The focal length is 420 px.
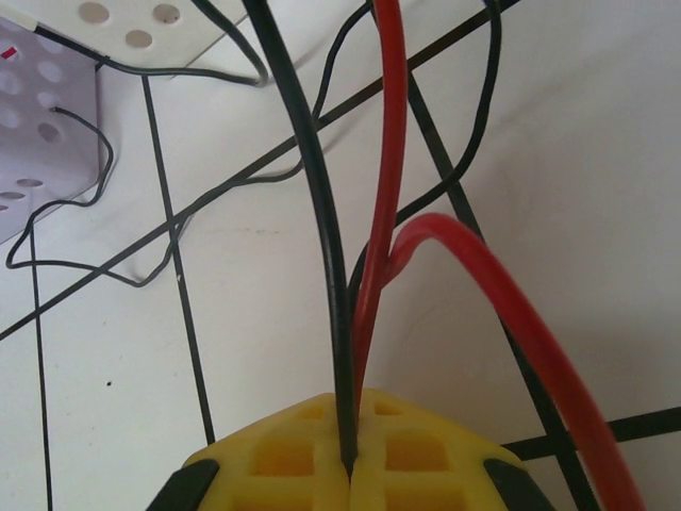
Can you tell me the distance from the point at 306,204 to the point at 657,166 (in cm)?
8.6

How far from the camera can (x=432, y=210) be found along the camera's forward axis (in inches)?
4.21

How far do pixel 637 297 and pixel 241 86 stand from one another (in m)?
0.13

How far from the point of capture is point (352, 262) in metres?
0.12

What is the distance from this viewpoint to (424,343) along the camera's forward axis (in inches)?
4.08

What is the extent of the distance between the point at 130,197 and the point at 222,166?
5.3 centimetres

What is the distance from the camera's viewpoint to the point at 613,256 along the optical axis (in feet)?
0.28

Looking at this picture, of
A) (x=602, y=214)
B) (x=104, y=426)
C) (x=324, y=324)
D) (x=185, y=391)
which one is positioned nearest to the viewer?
(x=602, y=214)

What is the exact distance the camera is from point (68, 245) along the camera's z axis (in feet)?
0.64

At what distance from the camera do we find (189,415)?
0.14m

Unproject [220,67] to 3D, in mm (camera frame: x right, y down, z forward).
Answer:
(-44, -71, 155)

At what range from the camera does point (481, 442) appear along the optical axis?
0.07 meters

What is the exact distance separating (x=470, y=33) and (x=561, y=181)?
0.152 feet

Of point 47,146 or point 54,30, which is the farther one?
point 47,146

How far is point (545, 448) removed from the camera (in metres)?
0.09

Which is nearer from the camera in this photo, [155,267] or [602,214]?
[602,214]

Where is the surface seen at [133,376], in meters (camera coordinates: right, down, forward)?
(-0.078, 0.044, 0.158)

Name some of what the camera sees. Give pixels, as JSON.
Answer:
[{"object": "black cable", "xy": [336, 266]}, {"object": "red cable", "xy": [532, 319]}]
